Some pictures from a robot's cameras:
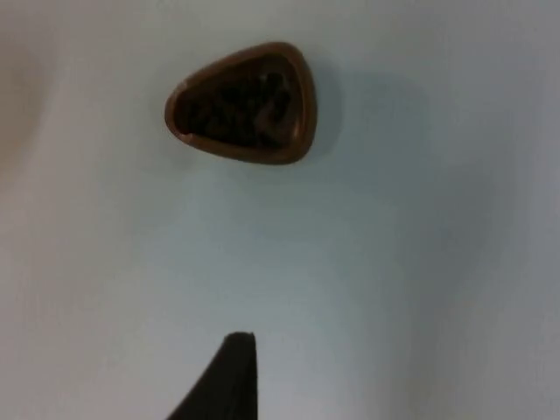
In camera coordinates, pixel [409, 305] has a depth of 33.8 centimetres.
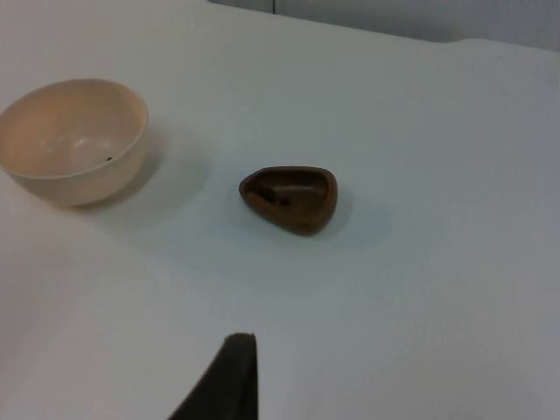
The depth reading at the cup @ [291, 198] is 51.6 centimetres.
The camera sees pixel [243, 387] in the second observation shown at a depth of 9.2 centimetres.
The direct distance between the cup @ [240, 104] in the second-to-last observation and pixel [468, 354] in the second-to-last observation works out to 21.2 centimetres.
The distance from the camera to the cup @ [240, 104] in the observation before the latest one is 34.0 centimetres.
